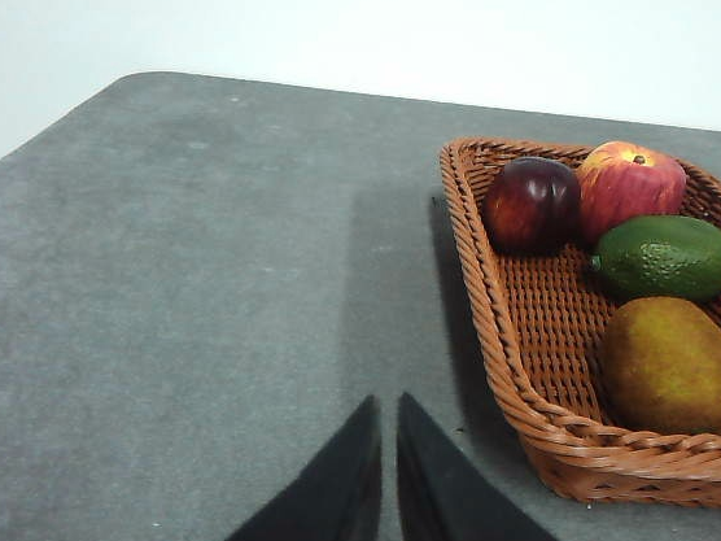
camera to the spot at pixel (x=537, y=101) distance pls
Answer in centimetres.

72.0

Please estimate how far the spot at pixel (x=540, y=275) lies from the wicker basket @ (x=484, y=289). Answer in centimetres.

13.1

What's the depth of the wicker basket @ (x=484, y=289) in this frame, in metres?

0.265

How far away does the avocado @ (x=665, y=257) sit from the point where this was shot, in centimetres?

32.9

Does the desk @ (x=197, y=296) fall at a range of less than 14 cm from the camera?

no

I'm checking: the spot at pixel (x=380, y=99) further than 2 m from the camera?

no

